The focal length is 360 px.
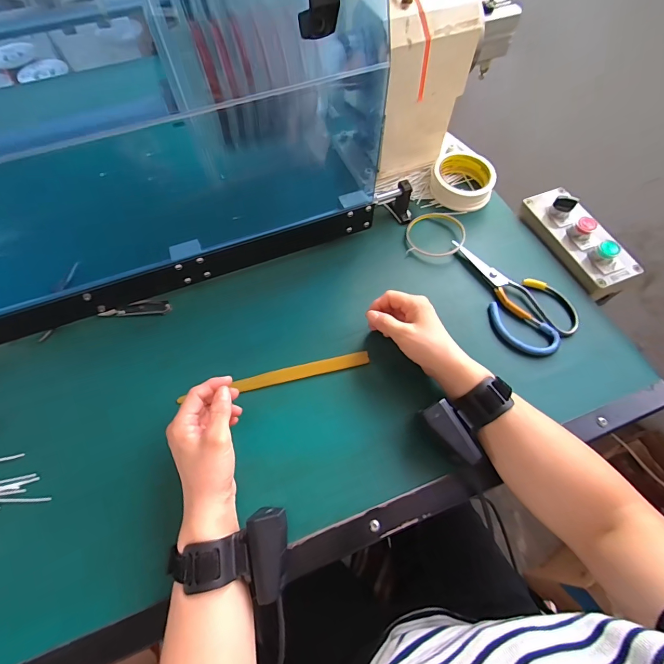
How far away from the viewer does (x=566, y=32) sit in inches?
48.88

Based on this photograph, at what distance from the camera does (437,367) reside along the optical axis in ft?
1.261

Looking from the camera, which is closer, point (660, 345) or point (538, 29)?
point (660, 345)

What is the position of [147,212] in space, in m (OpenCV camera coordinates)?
(-0.296, -0.192, 0.581)

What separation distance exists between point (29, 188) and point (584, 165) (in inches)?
62.19

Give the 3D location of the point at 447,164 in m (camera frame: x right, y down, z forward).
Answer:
(0.192, -0.279, 0.607)

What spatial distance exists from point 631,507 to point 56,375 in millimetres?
619

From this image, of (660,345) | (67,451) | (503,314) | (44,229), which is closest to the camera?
(67,451)

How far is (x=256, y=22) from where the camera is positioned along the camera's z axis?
22.62 inches

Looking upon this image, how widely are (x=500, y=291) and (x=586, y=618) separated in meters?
0.350

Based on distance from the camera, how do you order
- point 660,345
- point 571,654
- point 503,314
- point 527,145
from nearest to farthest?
point 571,654
point 503,314
point 660,345
point 527,145

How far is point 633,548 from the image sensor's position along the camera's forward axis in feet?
0.966

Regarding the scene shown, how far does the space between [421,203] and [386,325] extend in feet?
0.901

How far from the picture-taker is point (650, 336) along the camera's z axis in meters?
1.100

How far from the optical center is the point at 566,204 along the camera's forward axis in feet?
1.720

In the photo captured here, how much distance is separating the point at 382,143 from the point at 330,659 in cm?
77.4

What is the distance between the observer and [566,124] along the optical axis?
1339 millimetres

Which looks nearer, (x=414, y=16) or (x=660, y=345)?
(x=414, y=16)

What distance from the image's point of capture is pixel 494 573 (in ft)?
1.668

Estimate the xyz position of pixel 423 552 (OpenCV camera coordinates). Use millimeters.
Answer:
(126, 304, 500)

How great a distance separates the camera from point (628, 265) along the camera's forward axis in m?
0.498

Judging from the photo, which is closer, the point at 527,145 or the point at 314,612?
the point at 314,612

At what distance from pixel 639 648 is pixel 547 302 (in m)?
0.371
